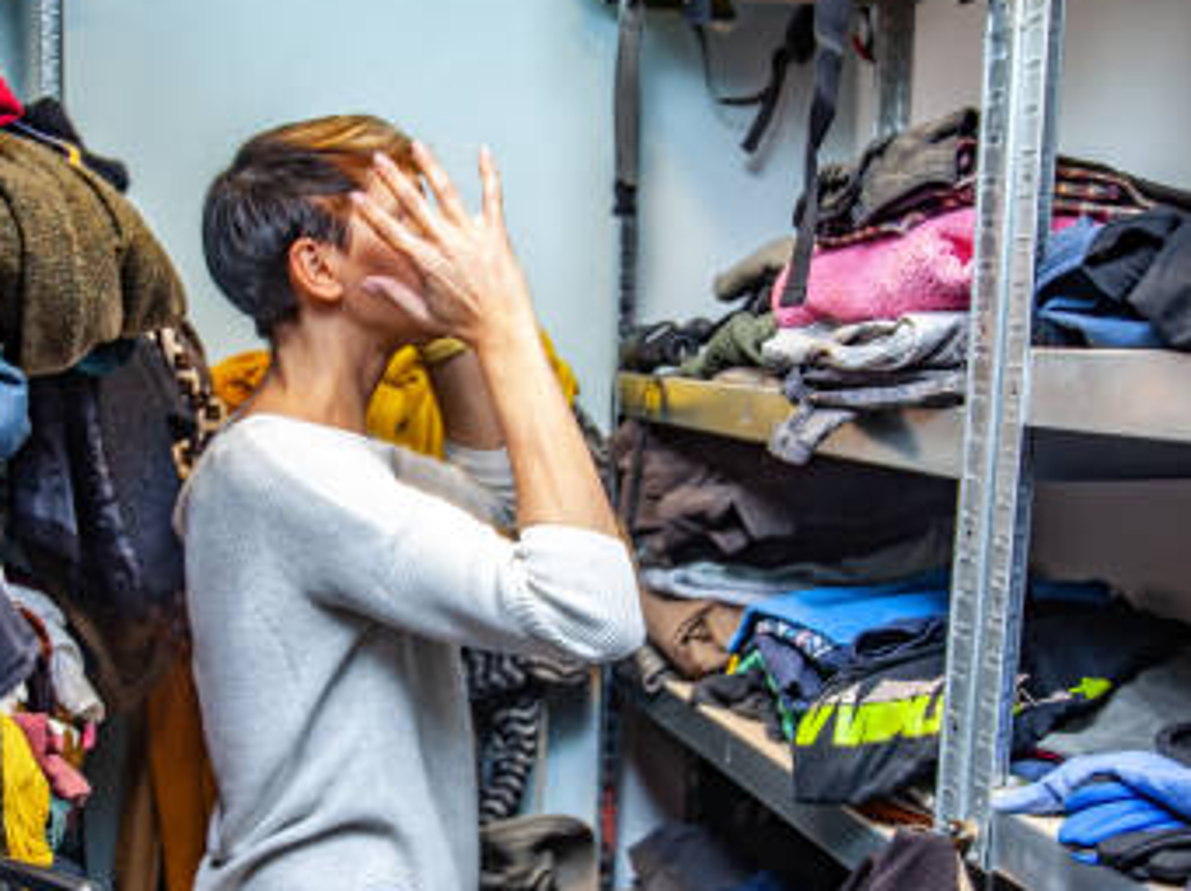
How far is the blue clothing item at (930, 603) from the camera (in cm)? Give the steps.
Edges: (743, 620), (1113, 596)
Actual size ≈ 38.2 cm
Apparent size = √((1113 − 743)² + (620 − 596)²) = 371 px
Focal length ≈ 1350 px
Distance from the camera = focal length × actual size ÷ apparent size = 1350 × 38.2 ÷ 371 = 139.0 cm
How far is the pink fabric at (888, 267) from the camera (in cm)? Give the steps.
Edges: (773, 286), (976, 261)
Actual size ≈ 18.1 cm
Apparent size = √((976 − 773)² + (286 − 261)²) = 205 px
Distance from the camera = focal length × actual size ÷ apparent size = 1350 × 18.1 ÷ 205 = 119.2 cm
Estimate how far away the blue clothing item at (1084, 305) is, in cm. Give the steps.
Edges: (1096, 223), (1096, 347)
Actual size ≈ 9.0 cm
Apparent size = 347 − 223 = 124 px
Distance from the camera = focal length × actual size ÷ apparent size = 1350 × 9.0 ÷ 124 = 98.0 cm
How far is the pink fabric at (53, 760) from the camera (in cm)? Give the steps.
Edges: (28, 710), (80, 805)
Actual size ≈ 9.7 cm
Apparent size = √((80 − 28)² + (805 − 710)²) = 108 px
Distance from the camera = focal length × actual size ÷ apparent size = 1350 × 9.7 ÷ 108 = 121.2 cm
